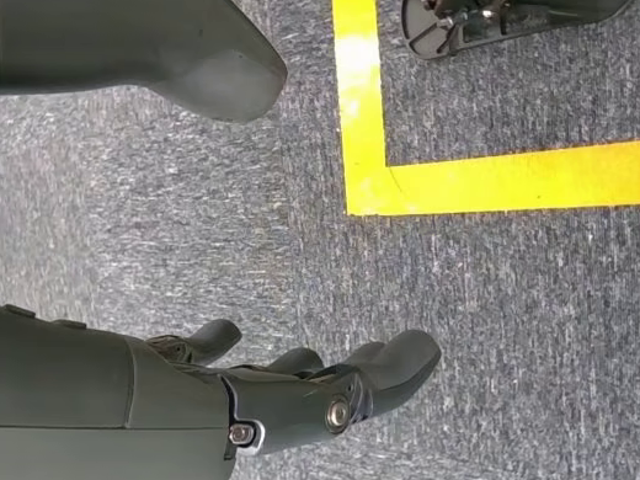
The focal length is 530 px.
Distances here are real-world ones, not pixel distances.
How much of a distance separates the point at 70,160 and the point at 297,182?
0.58 metres

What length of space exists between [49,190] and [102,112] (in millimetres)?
264

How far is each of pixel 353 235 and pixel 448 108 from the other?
202 mm

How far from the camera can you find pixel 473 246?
63.7 cm

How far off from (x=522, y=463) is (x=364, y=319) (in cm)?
25.9

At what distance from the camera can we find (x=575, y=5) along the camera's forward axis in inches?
20.92

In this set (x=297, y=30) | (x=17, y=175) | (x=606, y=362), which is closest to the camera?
(x=606, y=362)

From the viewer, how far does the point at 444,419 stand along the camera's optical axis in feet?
2.24

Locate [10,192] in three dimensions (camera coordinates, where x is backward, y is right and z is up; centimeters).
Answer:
(-124.1, -74.9, 11.5)

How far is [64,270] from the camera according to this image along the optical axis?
114.3cm

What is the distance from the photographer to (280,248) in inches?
31.47

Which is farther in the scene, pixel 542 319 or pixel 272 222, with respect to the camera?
pixel 272 222

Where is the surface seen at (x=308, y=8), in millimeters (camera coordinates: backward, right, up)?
(-722, -17, 311)

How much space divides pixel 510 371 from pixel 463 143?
272mm

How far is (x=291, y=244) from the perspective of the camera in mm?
787

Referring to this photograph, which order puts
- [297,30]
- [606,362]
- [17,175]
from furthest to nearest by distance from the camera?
1. [17,175]
2. [297,30]
3. [606,362]

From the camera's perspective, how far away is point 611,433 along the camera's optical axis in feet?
1.89

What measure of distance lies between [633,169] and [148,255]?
0.77 meters

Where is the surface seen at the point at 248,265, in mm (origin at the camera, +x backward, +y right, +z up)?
(-840, -115, -41)

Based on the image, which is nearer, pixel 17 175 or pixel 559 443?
pixel 559 443

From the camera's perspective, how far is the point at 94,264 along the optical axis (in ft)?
3.54

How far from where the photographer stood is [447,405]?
67.8 cm
